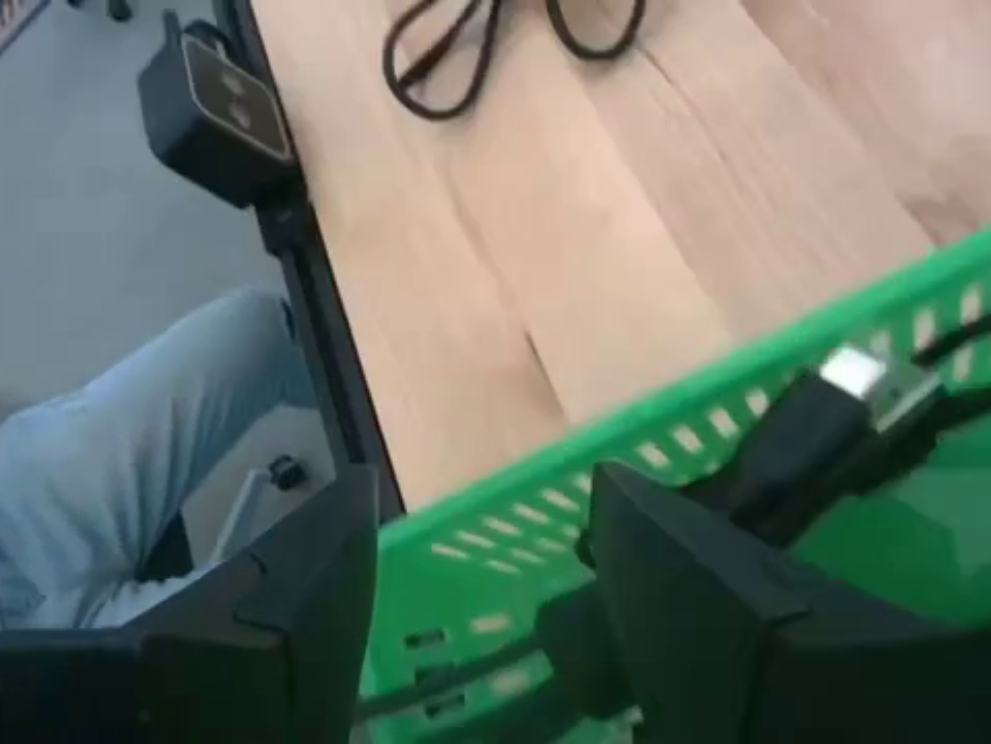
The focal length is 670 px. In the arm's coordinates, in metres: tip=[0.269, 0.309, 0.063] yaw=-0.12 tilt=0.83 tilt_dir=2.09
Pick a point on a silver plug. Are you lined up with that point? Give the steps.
Silver plug: pixel (855, 377)
Spot straight below the gripper: (539, 498)
Offset right in the image: about 0.052 m
Offset up in the image: about 0.016 m
Image right, in the arm's axes = (cos(yaw), sin(yaw)) = (cos(-0.12), sin(-0.12)) = (0.993, -0.120)
Image up, in the arm's axes = (-sin(yaw), cos(yaw)) = (0.120, 0.993)
Move = offset right * image right + offset up * image up = 0.052 * (0.993, -0.120) + 0.016 * (0.120, 0.993) = (0.054, 0.010) m
Target = tip + move = (0.269, 0.309) + (0.054, 0.010) = (0.323, 0.319) m
Distance to move = sqrt(0.054^2 + 0.010^2) = 0.055 m
Lined up (within 0.02 m)? 0.055 >= 0.02, so no
